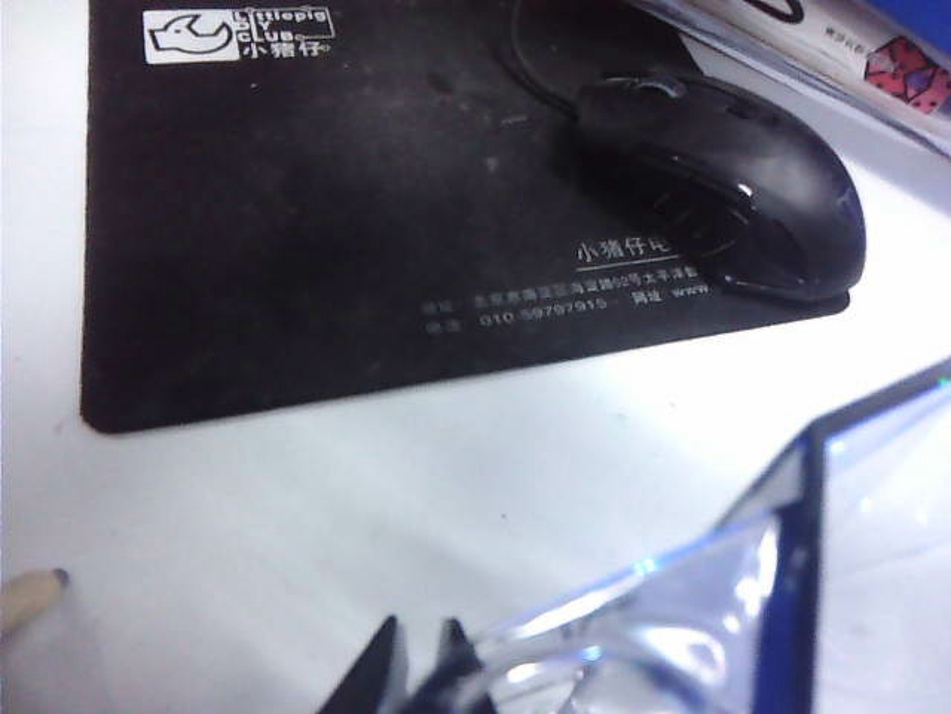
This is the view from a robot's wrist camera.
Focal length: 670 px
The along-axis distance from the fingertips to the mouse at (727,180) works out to 16.0 centimeters.
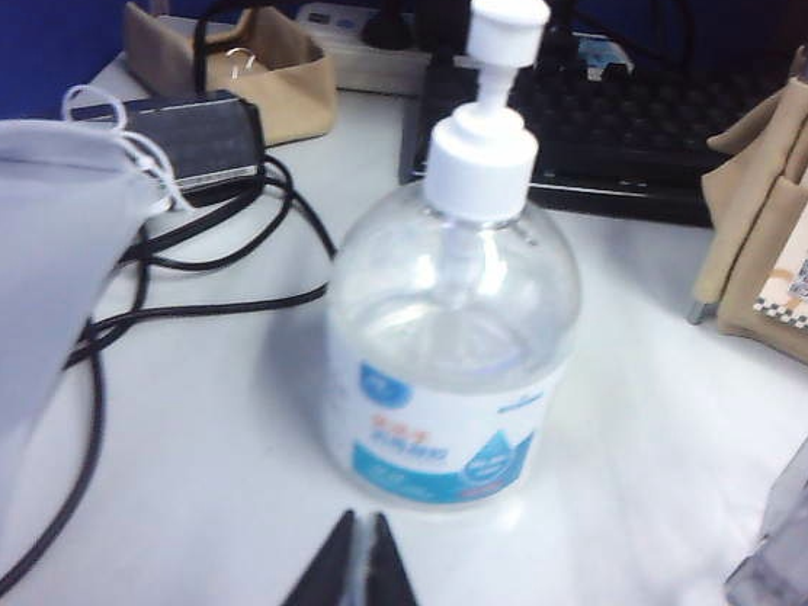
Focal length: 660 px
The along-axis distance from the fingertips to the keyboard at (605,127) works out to 34.9 centimeters.
